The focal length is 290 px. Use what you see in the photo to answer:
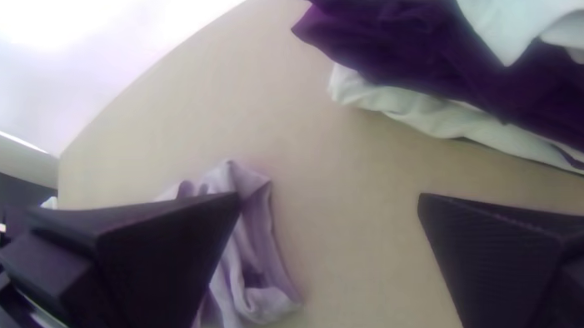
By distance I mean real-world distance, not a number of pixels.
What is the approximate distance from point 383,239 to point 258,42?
0.280 meters

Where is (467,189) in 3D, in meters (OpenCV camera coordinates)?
(0.144, 0.025, 0.205)

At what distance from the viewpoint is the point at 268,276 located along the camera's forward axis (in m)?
0.262

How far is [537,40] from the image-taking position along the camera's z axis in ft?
0.273

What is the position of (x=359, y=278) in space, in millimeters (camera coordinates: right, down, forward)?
(56, 103, 235)

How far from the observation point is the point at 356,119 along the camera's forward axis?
265mm

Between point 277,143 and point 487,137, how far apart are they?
8.02 inches

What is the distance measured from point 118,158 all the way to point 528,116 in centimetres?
56.6

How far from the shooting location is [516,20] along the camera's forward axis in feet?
0.278

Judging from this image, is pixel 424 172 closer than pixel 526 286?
No

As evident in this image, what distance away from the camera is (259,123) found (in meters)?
0.318

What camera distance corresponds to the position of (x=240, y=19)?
0.379 meters

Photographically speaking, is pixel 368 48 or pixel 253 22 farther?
pixel 253 22

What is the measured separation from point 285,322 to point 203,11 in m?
0.500

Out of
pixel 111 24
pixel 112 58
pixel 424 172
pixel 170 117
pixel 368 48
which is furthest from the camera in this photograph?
pixel 112 58

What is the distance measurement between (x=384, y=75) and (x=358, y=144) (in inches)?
3.58

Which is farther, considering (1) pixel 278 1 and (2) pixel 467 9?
(1) pixel 278 1

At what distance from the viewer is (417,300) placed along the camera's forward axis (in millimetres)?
207

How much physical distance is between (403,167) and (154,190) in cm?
33.6

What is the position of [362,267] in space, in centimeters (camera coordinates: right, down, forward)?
(5.9, 9.3, 23.6)

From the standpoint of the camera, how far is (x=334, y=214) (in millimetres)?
257

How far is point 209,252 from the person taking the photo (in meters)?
0.089

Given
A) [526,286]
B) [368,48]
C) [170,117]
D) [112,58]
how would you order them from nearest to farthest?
[526,286], [368,48], [170,117], [112,58]
